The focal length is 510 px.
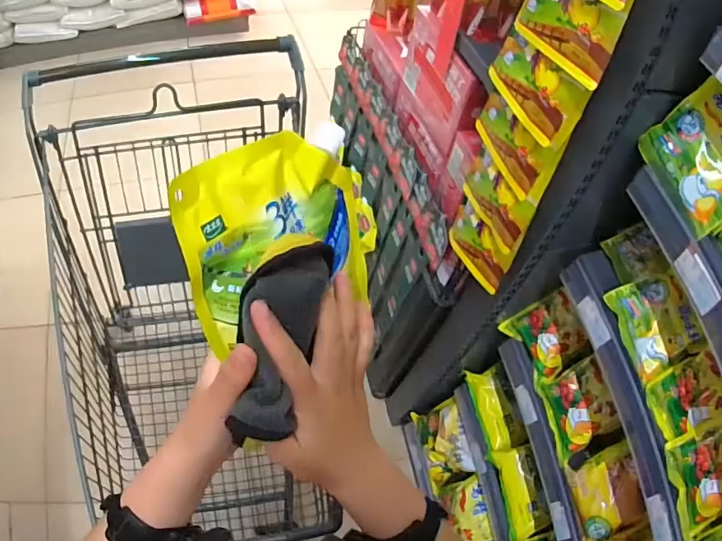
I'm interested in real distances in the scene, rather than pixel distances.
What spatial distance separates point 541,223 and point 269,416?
1.818 feet

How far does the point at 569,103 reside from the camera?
22.41 inches

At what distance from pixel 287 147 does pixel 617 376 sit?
1.995 feet

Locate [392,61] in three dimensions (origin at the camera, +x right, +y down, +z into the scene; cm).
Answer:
(9.7, -50.5, 117.2)

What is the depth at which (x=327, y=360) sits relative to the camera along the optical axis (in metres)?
0.328

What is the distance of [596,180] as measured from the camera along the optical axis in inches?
24.94

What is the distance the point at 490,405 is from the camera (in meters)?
1.092

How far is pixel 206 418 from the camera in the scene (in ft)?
0.963

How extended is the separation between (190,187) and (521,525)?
103.4cm

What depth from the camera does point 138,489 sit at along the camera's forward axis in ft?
1.006

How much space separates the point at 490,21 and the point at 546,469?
79.9 cm

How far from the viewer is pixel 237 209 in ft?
0.959

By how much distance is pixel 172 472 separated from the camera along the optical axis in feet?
0.991

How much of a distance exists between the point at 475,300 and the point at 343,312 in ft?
2.149

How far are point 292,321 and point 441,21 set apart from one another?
0.820 meters

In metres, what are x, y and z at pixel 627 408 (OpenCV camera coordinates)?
(0.402, 0.204, 0.647)

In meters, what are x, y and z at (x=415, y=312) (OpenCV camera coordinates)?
(0.127, 0.097, 1.163)

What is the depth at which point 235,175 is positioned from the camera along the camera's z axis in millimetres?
290
